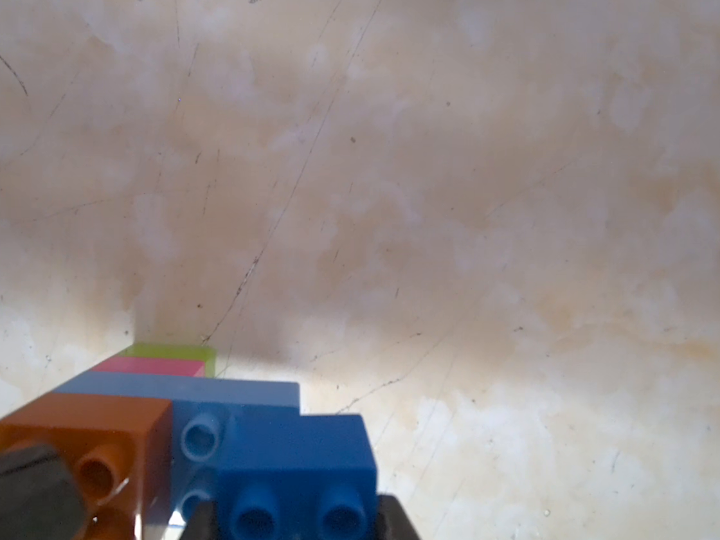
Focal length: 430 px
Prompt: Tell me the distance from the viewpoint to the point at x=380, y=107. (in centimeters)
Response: 16.6

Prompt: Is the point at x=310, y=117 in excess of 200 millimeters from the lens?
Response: Nope

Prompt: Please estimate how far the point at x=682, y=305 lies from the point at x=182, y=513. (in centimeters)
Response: 19.3

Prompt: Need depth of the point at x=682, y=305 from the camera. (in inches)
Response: 7.4

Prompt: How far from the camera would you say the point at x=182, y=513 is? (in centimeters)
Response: 9.7

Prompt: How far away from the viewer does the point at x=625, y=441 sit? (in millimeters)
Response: 186

